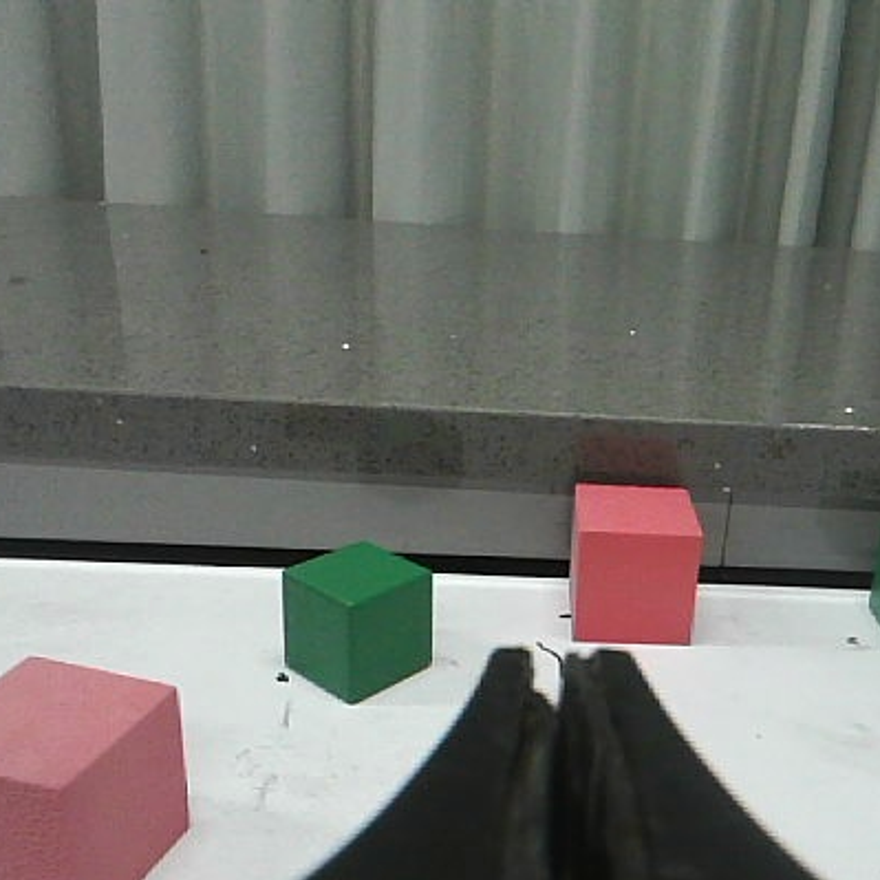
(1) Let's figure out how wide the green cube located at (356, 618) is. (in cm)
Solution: Looks like 6.5 centimetres.
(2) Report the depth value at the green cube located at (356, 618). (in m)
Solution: It's 0.457 metres away.
